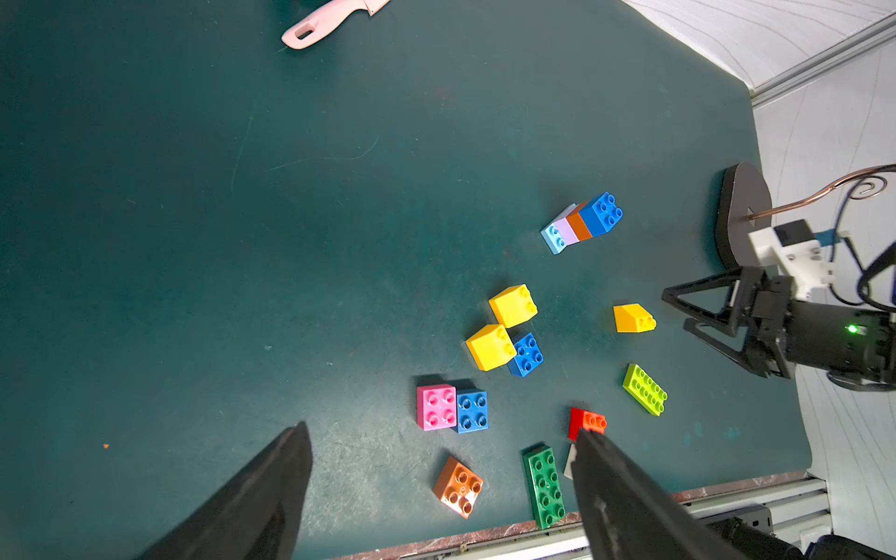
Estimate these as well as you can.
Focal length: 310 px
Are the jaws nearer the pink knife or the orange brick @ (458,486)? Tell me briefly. Pretty sure it's the orange brick.
